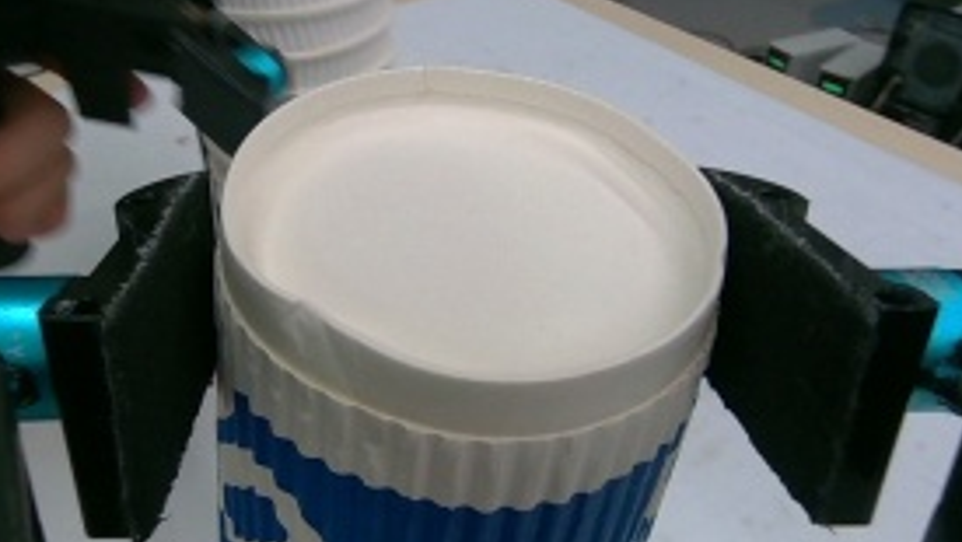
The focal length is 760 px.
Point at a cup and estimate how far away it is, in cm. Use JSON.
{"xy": [470, 253], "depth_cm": 8.4}
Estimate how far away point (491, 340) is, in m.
0.075
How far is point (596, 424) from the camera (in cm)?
7.5
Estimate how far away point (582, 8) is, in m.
0.665
